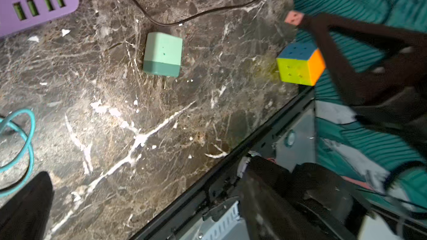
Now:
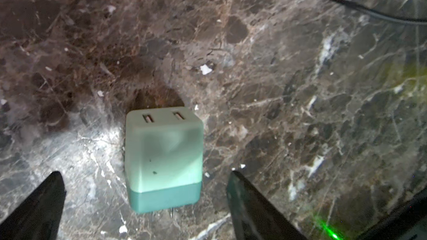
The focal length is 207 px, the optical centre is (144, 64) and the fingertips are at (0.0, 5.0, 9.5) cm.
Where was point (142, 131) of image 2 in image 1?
[160, 33]
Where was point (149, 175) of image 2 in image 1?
[162, 54]
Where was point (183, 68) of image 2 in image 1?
[171, 20]
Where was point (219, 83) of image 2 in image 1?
[184, 32]
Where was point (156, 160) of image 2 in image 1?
[165, 48]
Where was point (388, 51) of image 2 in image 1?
[249, 38]
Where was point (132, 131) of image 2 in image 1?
[155, 34]
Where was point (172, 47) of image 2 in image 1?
[168, 8]
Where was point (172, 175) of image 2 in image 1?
[170, 58]
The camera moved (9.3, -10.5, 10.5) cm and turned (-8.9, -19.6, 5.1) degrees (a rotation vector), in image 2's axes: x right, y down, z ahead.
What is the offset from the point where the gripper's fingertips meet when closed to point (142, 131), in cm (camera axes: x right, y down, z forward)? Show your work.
Same point in image 1: (160, 33)
Lens distortion: small
With the camera's turn undone = (160, 33) rotated by (8.9, 19.6, -5.1) degrees = (234, -11)
Parallax in y = -11 − 131 = -142 px
Pixels from centre = -11 − 64 = -75 px
Depth = (focal length × move down − pixels from centre × move ahead) / parallax = (207 × (-10.5) − (-75) × 10.5) / (-142) = (-2173.5 − (-787.5)) / (-142) = -1386 / (-142) = 9.8 cm
Right of the camera ≈ -0.1 cm
Down from the camera ≈ 2.9 cm
From the fingertips = (right, down, depth) − fingertips = (-0.1, 2.9, 9.8) − (0.0, 5.0, 9.5) = (-0.1, -2.1, 0.3) cm
Would closing now pinch that exact spot? maybe
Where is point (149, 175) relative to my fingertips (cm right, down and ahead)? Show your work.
Same point in image 1: (162, 54)
Lens distortion: small
With the camera's turn undone = (162, 54) rotated by (8.9, 19.6, -5.1) degrees = (237, 13)
Parallax in y = 13 − 175 = -162 px
Pixels from centre = 13 − 64 = -51 px
Depth = (focal length × move down − pixels from centre × move ahead) / parallax = (207 × (-10.5) − (-51) × 10.5) / (-162) = (-2173.5 − (-535.5)) / (-162) = -1638 / (-162) = 10.1 cm
Right of the camera ≈ 0.3 cm
Down from the camera ≈ 5.0 cm
From the fingertips = (right, down, depth) − fingertips = (0.3, 5.0, 10.1) − (0.0, 5.0, 9.5) = (0.3, 0.0, 0.6) cm
Would closing now pinch that exact spot? maybe
